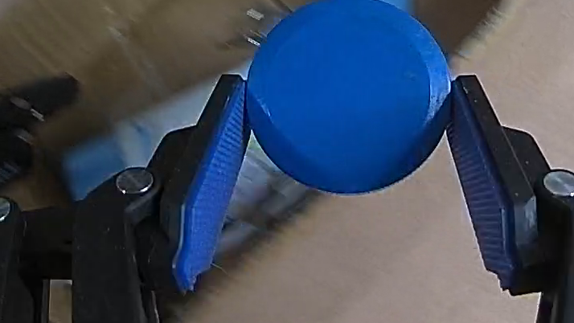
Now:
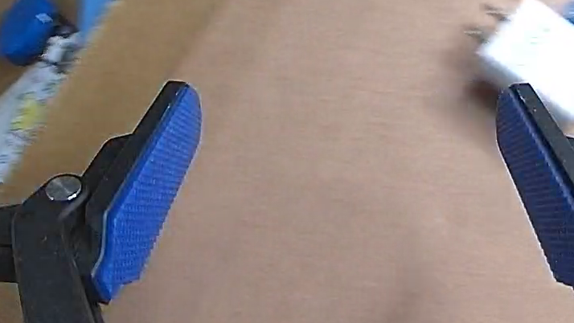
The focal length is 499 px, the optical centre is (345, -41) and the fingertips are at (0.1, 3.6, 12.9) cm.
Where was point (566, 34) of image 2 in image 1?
out of view
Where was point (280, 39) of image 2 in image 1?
[544, 113]
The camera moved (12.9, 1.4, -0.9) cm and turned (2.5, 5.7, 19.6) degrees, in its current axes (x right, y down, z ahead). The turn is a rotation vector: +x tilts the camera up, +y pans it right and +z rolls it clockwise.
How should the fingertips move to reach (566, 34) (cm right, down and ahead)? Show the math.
Same point in image 1: out of view, so can't triangulate
Depth ≈ 17.9 cm
Right of the camera ≈ 8.6 cm
Down from the camera ≈ 2.9 cm
Offset = (right, down, depth) - fingertips = (8.6, 2.9, 17.9) - (0.1, 3.6, 12.9) = (8.5, -0.7, 5.0) cm
Would the fingertips close on that exact spot? no
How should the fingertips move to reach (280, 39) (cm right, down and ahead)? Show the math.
Same point in image 1: (544, 113)
Lens distortion: too large to triangulate
Depth ≈ 23.7 cm
Right of the camera ≈ -3.2 cm
Down from the camera ≈ 3.9 cm
Offset = (right, down, depth) - fingertips = (-3.2, 3.9, 23.7) - (0.1, 3.6, 12.9) = (-3.3, 0.3, 10.8) cm
Would the fingertips close on that exact spot? no
